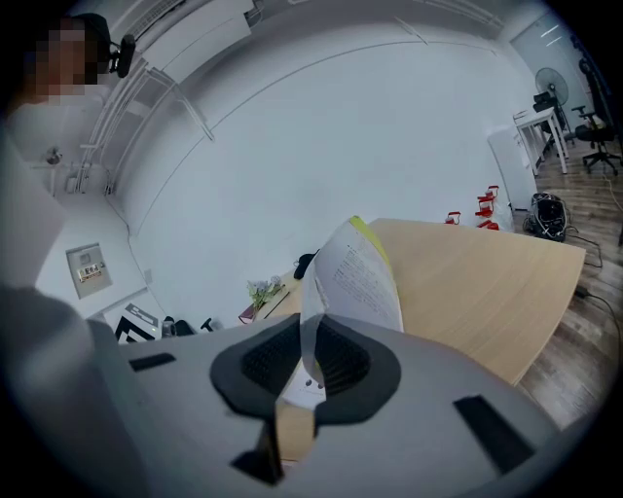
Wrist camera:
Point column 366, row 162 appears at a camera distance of 92 centimeters.
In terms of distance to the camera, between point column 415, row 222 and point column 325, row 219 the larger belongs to point column 325, row 219.
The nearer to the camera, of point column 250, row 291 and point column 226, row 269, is point column 250, row 291.
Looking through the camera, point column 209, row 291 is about 123 centimeters away.
